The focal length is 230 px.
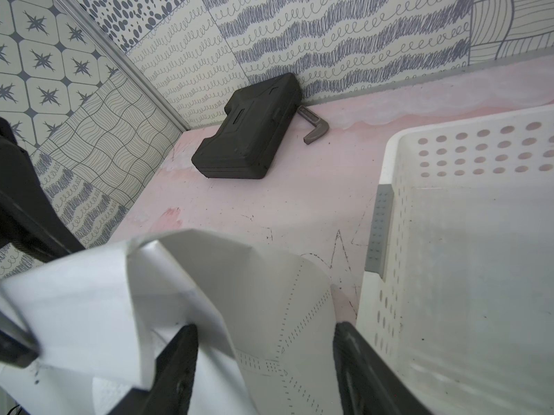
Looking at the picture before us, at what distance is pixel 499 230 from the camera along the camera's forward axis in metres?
0.233

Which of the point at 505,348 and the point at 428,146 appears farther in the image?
the point at 428,146

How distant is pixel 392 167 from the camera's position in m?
0.228

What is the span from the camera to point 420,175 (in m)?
0.275

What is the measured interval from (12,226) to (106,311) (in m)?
0.108

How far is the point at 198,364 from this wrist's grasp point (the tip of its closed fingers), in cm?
3.5

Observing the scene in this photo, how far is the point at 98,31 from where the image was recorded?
62.2 centimetres

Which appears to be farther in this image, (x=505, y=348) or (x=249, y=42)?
(x=249, y=42)

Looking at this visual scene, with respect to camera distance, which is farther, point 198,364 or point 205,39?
point 205,39

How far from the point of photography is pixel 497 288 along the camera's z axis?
21.3cm

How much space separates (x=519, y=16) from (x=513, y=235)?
28.6cm

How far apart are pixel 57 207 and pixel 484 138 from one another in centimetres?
86.8

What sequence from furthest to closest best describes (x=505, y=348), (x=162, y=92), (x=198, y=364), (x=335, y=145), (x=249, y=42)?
(x=162, y=92), (x=249, y=42), (x=335, y=145), (x=505, y=348), (x=198, y=364)

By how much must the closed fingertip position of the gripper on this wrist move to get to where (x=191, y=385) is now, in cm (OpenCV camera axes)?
(-2.7, 1.4, -0.9)

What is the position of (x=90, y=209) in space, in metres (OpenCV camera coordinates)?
(-0.551, 0.005, 0.653)

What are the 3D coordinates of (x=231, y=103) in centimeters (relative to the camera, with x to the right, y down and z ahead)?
(-11.2, -23.9, 55.9)

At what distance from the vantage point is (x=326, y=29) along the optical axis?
407 mm

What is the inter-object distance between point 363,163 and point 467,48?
223 mm

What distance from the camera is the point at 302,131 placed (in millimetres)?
471

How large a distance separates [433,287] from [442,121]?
21.6 cm

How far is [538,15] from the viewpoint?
30.7cm

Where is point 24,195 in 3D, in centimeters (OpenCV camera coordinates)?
(-12.2, -0.5, 10.5)

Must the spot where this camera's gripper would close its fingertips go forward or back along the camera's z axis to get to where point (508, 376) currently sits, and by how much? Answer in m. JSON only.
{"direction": "forward", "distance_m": 0.090}

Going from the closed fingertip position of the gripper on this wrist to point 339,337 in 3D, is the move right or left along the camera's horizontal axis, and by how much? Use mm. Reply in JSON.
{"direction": "right", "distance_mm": 29}

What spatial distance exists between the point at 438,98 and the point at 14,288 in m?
0.465

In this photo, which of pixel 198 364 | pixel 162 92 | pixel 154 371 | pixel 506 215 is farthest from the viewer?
pixel 162 92

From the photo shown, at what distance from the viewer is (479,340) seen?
202 millimetres
